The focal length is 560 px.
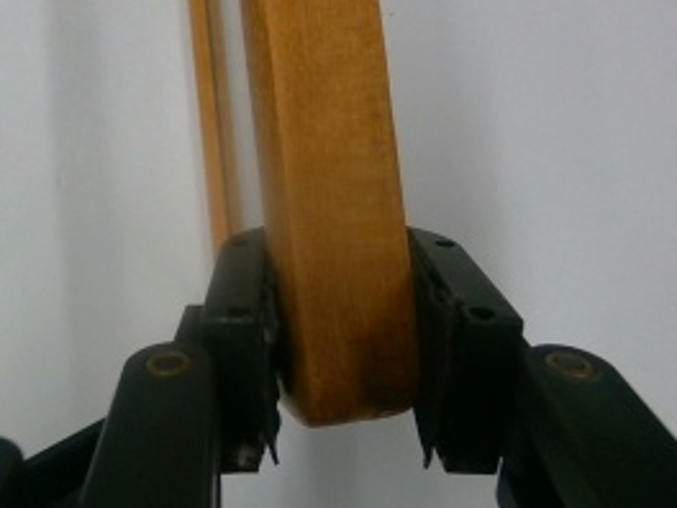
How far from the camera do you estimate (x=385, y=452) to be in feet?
0.703

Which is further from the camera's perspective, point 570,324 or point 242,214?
point 570,324

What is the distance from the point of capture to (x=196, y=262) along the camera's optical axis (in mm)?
196

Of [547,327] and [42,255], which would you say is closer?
[42,255]

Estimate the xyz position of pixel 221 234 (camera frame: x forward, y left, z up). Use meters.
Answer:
(0.199, 0.043, 0.007)

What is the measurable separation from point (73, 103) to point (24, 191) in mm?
35

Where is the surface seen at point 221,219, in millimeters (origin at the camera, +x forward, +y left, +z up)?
(200, 43, 13)

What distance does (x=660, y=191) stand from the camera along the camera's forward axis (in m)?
0.262

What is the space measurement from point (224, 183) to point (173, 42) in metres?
0.055

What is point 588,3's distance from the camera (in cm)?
25.6

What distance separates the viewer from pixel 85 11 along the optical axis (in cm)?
18.8

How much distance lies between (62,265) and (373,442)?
0.426 ft

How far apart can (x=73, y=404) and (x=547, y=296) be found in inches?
7.41

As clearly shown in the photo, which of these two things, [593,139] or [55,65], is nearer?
[55,65]

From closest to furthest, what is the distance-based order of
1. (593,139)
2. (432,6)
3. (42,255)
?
(42,255) < (432,6) < (593,139)

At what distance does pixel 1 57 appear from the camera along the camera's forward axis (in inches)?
7.04

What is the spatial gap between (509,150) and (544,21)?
60 mm

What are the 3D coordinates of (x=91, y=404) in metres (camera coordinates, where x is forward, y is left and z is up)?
(0.182, 0.084, -0.051)

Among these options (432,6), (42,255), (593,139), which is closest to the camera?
(42,255)

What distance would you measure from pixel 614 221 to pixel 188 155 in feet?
0.599

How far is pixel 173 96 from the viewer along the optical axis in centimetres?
19.6

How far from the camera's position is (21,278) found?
177 millimetres

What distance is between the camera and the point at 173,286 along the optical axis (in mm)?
193
